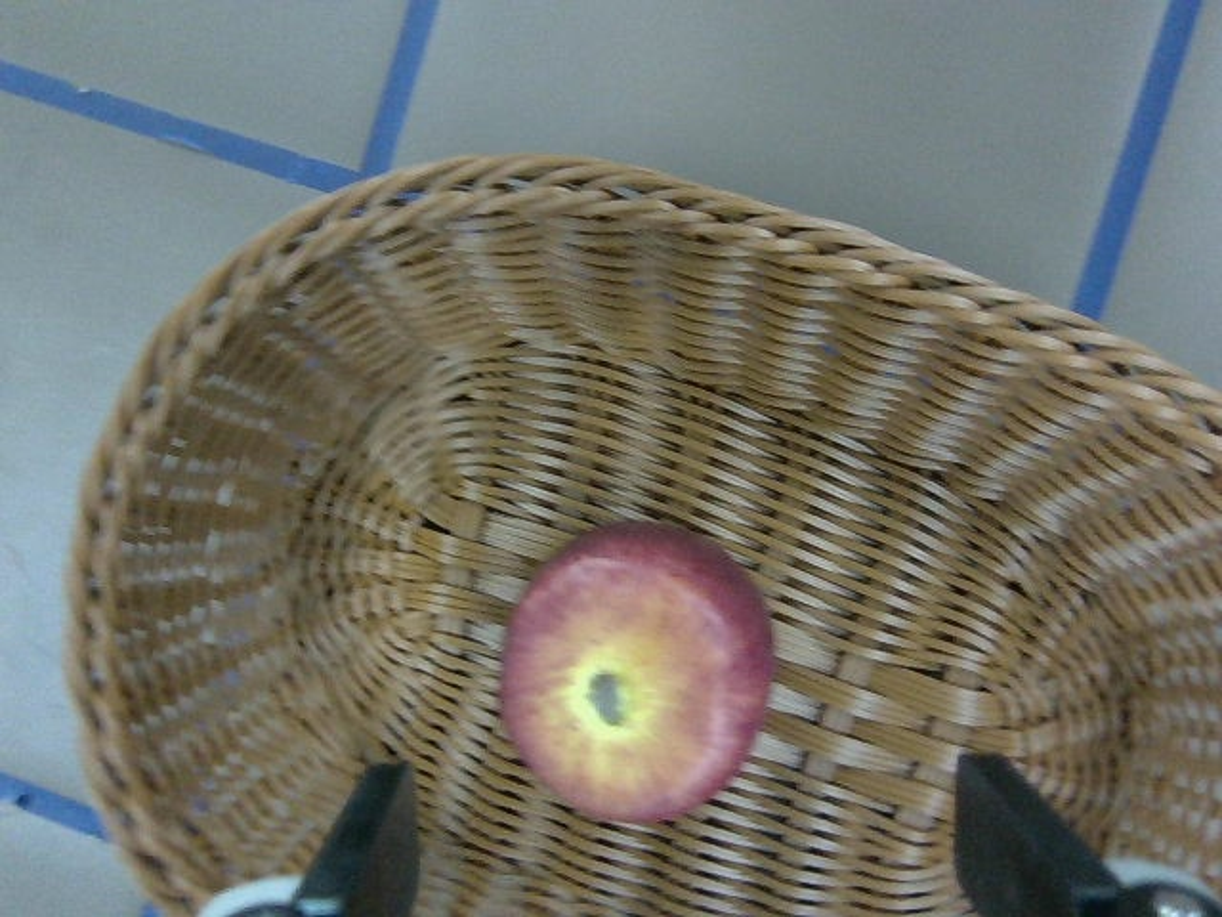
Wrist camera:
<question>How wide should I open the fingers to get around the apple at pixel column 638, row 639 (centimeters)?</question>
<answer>7cm, roughly.</answer>
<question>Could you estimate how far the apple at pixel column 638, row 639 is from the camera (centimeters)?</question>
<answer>It's about 23cm away.</answer>
